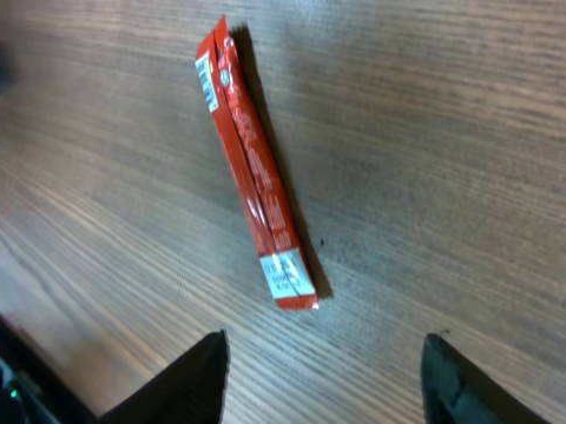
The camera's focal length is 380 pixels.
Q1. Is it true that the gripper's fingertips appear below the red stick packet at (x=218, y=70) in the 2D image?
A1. Yes.

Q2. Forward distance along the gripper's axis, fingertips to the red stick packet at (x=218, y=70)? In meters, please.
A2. It's 0.140m.

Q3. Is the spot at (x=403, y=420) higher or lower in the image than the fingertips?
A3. In the image, the spot at (x=403, y=420) appears lower than the fingertips.

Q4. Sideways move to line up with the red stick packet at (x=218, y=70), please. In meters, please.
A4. Just about 0.056m to the left.

